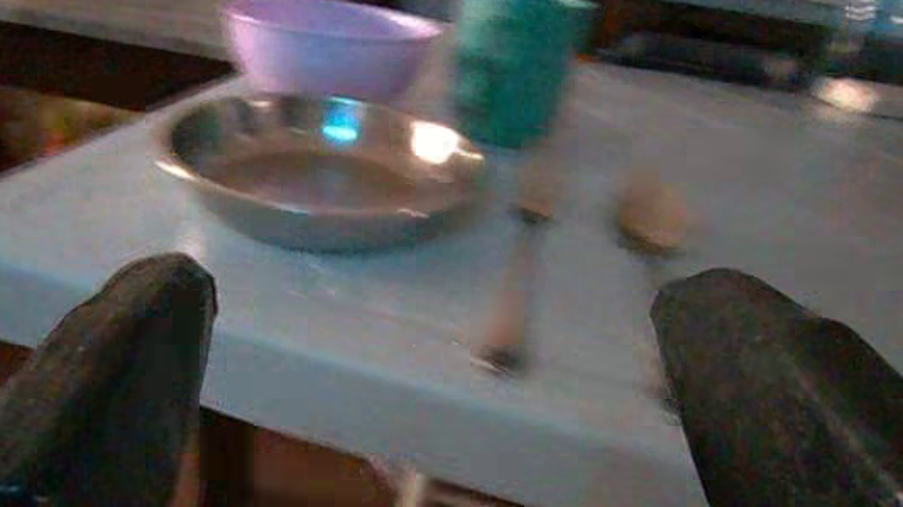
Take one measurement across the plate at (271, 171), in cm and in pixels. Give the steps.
Real span ≈ 14.8 cm
Opposite edges: (159, 167), (480, 181)
Apparent span = sqrt((480 - 159)^2 + (181 - 167)^2) = 321 px
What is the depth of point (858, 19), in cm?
76.7
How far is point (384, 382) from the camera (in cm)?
23.7
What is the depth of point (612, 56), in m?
0.79
